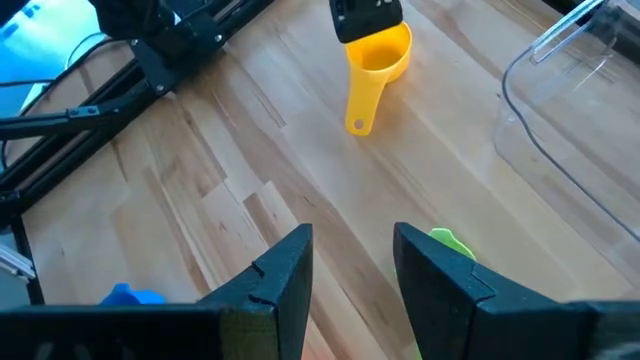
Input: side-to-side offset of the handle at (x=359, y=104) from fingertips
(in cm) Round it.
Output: Right 2 cm.
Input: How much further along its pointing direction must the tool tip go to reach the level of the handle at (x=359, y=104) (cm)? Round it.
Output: 25 cm.
